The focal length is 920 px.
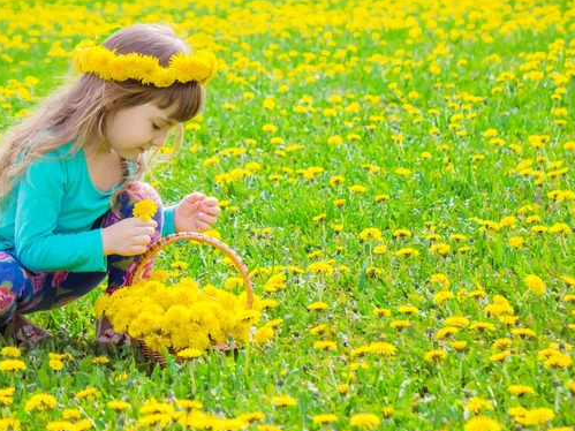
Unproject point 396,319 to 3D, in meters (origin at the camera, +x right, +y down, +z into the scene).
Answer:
(0.36, 0.34, 3.02)

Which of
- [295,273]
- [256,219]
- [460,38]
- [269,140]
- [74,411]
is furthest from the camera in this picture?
[460,38]

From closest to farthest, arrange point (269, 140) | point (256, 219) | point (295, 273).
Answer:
point (295, 273) < point (256, 219) < point (269, 140)

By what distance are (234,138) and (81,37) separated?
442cm

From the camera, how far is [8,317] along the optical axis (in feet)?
9.75

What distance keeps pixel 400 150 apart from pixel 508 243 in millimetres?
1377

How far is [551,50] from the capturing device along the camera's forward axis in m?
6.30

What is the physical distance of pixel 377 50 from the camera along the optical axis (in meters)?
7.10

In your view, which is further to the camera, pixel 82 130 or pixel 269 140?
pixel 269 140

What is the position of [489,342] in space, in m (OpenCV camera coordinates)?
(0.61, 0.39, 2.81)

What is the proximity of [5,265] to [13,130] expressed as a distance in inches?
20.4

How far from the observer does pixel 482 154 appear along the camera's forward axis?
14.6 ft

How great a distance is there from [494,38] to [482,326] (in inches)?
189

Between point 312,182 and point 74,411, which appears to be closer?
point 74,411

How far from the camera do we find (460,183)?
4.19m

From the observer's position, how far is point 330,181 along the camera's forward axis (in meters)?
4.15

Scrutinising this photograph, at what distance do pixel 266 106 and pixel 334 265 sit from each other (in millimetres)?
2205

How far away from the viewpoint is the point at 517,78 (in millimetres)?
5772

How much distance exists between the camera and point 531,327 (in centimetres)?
285

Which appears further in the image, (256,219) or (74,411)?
(256,219)

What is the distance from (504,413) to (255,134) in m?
3.09

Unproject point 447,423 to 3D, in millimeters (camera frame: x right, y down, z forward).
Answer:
(400, 520, 2304)

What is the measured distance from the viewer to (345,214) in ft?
13.0
